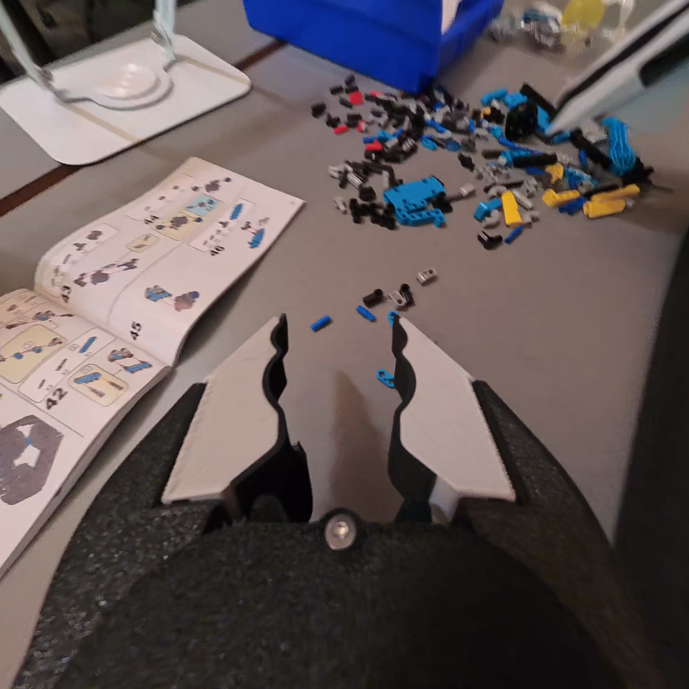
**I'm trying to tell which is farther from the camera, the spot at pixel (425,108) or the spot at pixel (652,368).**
spot at pixel (425,108)

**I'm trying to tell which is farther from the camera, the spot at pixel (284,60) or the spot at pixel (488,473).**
spot at pixel (284,60)

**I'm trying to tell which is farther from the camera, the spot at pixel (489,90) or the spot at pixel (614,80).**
spot at pixel (489,90)

